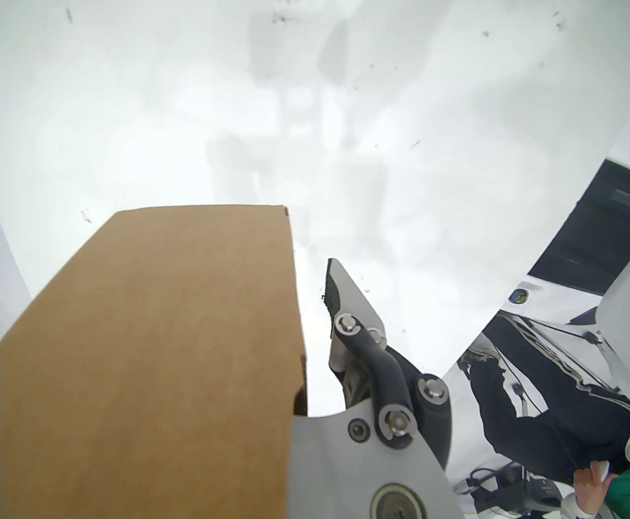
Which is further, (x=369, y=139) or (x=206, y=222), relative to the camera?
(x=369, y=139)

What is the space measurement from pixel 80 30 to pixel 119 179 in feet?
0.381

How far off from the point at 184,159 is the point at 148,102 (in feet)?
0.160

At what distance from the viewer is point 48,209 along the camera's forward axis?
23.2cm

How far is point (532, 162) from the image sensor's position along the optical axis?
179 mm

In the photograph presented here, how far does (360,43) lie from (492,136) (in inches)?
4.77

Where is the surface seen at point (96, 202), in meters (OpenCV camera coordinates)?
(-0.211, -0.064, 0.226)

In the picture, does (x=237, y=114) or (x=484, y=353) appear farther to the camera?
(x=484, y=353)

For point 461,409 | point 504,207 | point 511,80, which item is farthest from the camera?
point 461,409

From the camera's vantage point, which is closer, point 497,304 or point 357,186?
point 357,186

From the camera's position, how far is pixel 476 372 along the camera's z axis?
1.071 m

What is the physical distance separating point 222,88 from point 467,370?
1512mm

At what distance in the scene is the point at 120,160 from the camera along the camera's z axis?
0.204 m

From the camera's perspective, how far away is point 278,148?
7.54 inches

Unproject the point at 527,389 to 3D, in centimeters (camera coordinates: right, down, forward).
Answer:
(130.8, 72.9, 129.1)

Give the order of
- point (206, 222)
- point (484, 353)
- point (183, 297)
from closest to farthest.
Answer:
point (183, 297) → point (206, 222) → point (484, 353)

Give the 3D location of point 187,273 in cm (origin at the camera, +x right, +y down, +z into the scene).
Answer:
(-4.0, 0.3, 7.8)

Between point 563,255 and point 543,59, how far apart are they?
0.688m

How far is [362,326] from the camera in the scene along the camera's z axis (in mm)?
81

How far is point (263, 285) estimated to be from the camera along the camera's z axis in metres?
0.076

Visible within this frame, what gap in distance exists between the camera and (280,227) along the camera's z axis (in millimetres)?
99

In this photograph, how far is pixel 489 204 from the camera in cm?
19.9

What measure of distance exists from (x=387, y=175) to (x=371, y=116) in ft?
0.153
